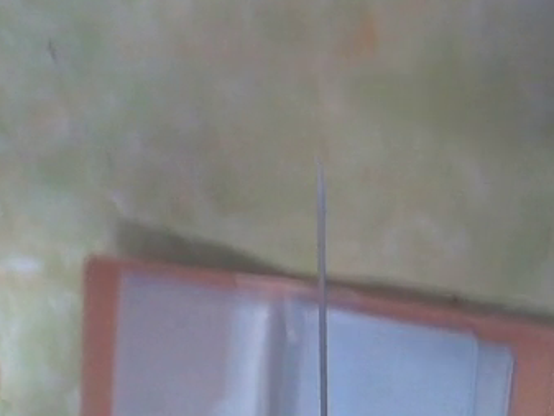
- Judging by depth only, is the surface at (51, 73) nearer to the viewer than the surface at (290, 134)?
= no
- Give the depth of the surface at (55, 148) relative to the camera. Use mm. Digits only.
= 260
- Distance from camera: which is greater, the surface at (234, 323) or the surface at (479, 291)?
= surface at (234, 323)
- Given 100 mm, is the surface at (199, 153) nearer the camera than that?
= no
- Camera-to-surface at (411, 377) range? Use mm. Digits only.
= 175
